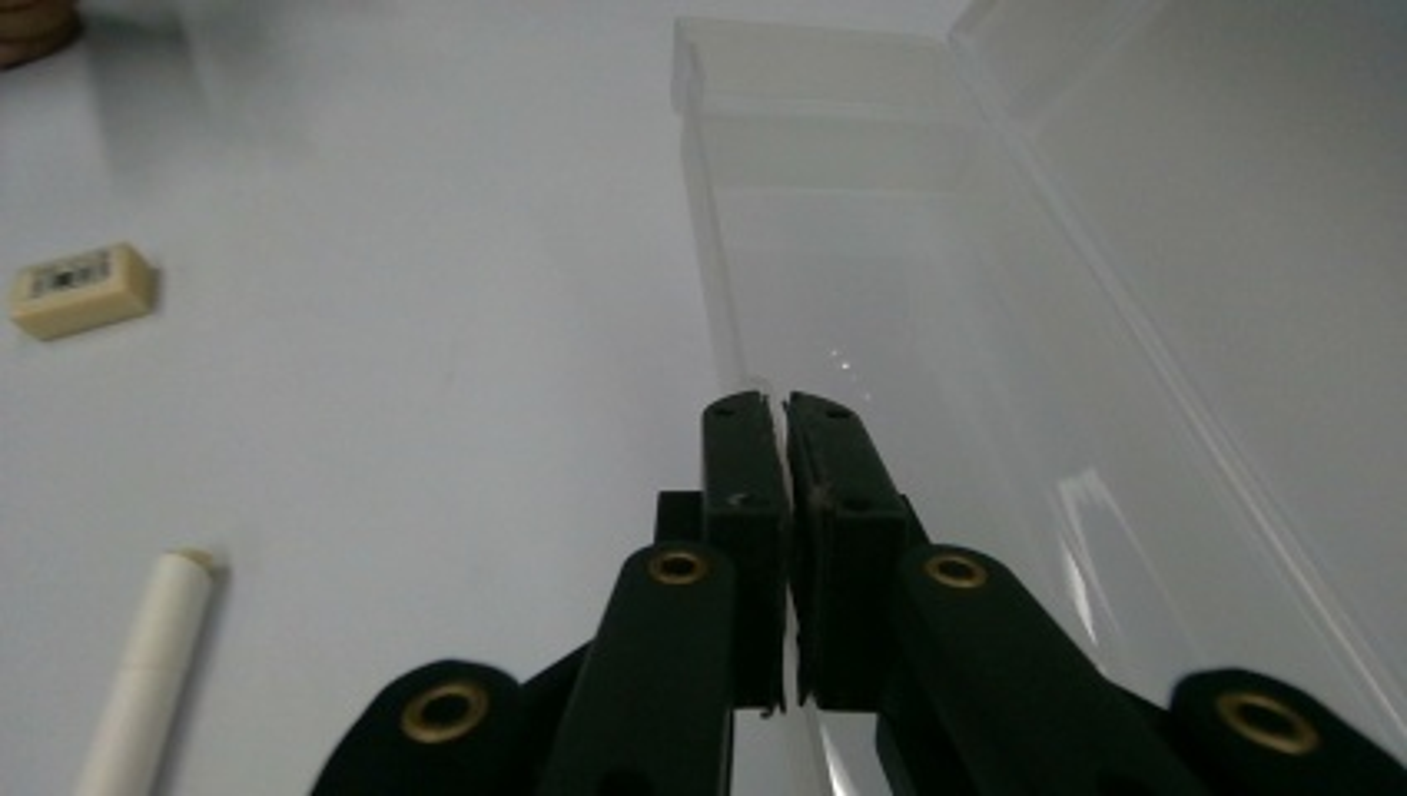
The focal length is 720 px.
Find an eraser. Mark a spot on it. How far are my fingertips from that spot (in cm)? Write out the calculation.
Where the fingertips would meet: at (759, 439), depth ≈ 11.2 cm
Eraser: at (84, 290), depth ≈ 22.1 cm
Ahead = object depth − fingertip depth = 22.1 − 11.2 = 10.9 cm
Right of the fingertips ≈ -20.0 cm
Down from the fingertips ≈ -4.0 cm
Straight-line distance = √(ahead² + right² + down²) = √(10.9² + (-20.0)² + (-4.0)²) = 23.1 cm
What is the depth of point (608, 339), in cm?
22.0
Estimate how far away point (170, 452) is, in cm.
20.2
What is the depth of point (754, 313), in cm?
22.3
